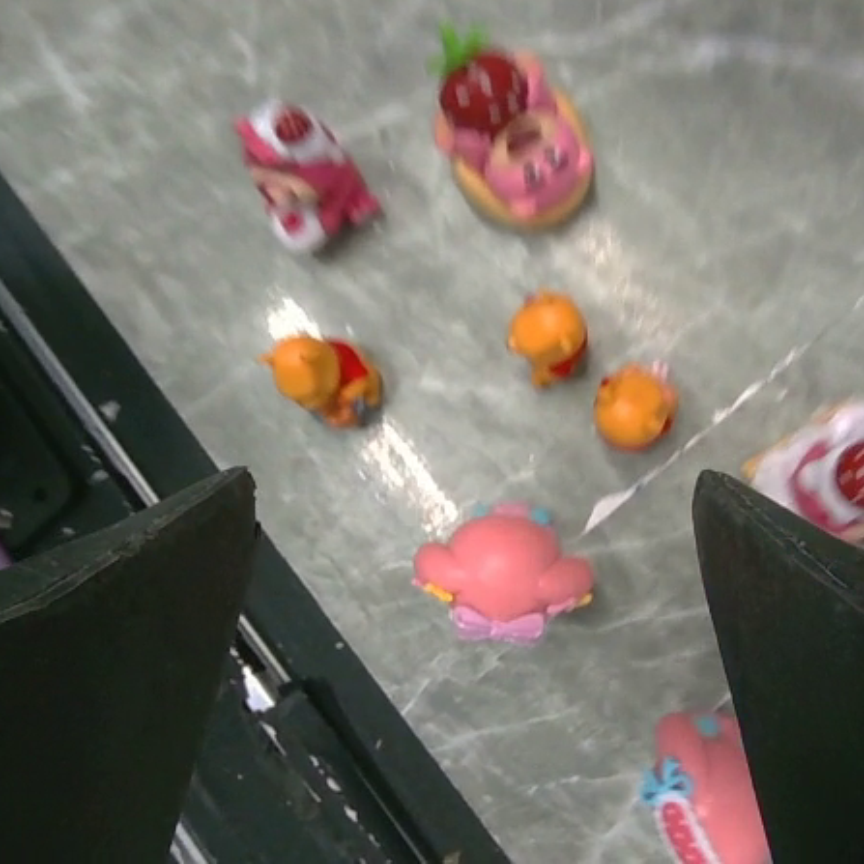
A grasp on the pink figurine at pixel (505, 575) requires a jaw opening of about 0.043 meters.
